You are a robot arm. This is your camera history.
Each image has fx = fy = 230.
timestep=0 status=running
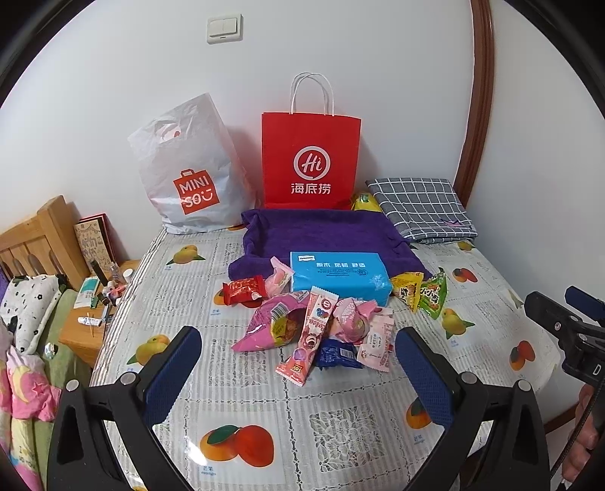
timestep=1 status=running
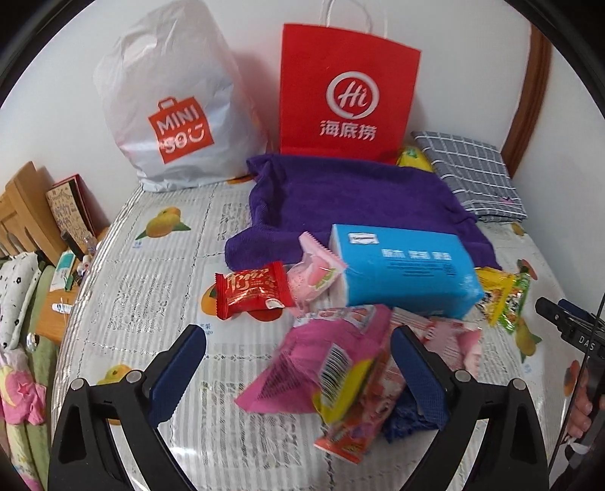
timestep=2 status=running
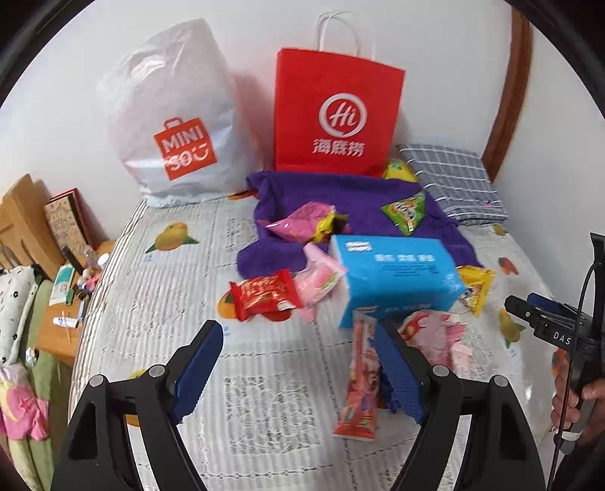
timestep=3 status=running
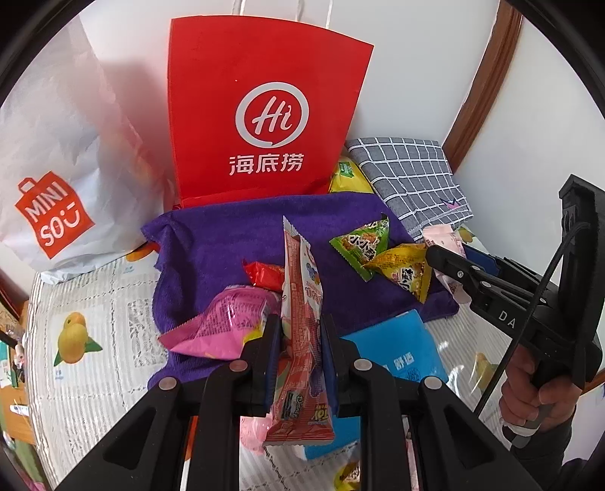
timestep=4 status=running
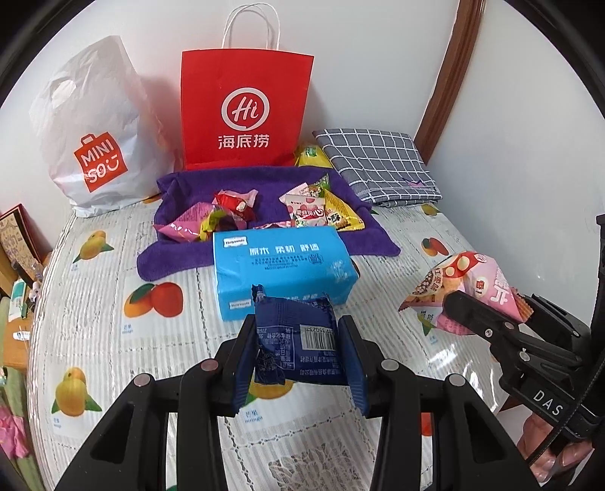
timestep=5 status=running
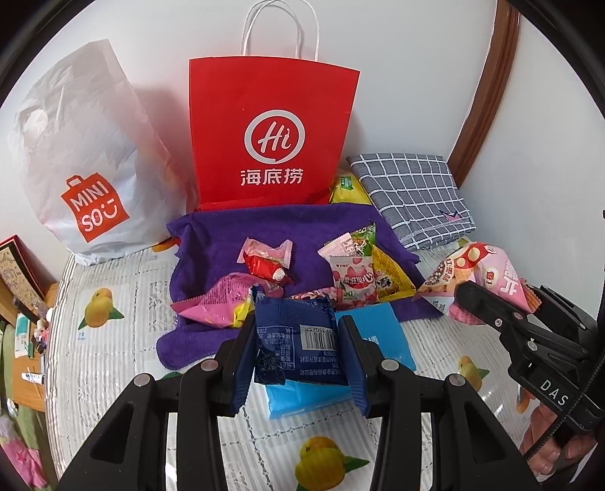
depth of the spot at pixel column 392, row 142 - 47 centimetres
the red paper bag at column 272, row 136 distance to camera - 28 centimetres
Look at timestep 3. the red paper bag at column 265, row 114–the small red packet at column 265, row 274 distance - 17 centimetres
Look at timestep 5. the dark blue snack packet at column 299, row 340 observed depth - 10 centimetres
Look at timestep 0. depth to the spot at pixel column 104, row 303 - 54 centimetres
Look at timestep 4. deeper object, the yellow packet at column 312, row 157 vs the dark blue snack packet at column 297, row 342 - The yellow packet
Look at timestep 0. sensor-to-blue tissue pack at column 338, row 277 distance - 34 centimetres
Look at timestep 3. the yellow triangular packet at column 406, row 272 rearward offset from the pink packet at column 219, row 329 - 8 centimetres
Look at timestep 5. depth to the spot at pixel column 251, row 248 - 32 centimetres
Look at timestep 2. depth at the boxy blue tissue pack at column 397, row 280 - 22 centimetres
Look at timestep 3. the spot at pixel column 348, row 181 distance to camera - 37 centimetres
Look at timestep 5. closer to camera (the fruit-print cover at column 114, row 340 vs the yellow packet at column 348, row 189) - The fruit-print cover
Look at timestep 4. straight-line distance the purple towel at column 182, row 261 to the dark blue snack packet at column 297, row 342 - 23 centimetres
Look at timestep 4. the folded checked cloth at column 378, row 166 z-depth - 52 centimetres
